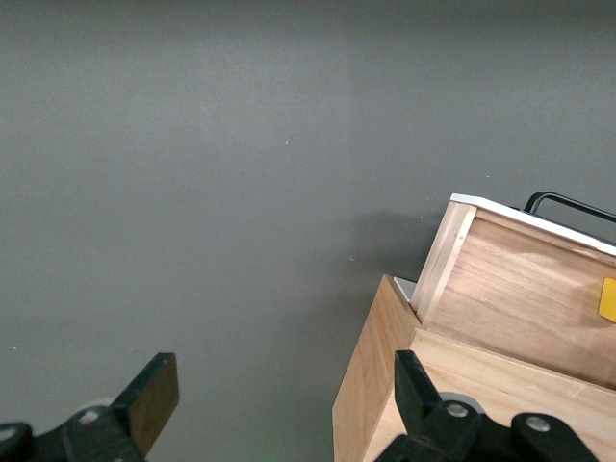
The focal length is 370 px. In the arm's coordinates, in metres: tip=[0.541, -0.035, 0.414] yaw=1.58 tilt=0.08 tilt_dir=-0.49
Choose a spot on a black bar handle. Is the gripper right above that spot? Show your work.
Black bar handle: at (535, 199)
Where the gripper would land: (315, 230)
Gap right in the picture: about 0.255 m
Gap up in the picture: about 0.055 m
Picture right, in the arm's axes = (cos(yaw), sin(yaw)) = (cos(1.58), sin(1.58)) = (-0.009, 1.000)
Picture up, in the arm's axes = (-sin(yaw), cos(yaw)) = (-1.000, -0.009)
Move = gap right * picture right + gap up * picture up = 0.255 * (-0.009, 1.000) + 0.055 * (-1.000, -0.009) = (-0.057, 0.255) m
New position = tip + move = (0.541, -0.035) + (-0.057, 0.255) = (0.484, 0.220) m
Distance to move = sqrt((-0.057)^2 + 0.255^2) = 0.261 m
Lined up (within 0.02 m)? 0.261 >= 0.02, so no
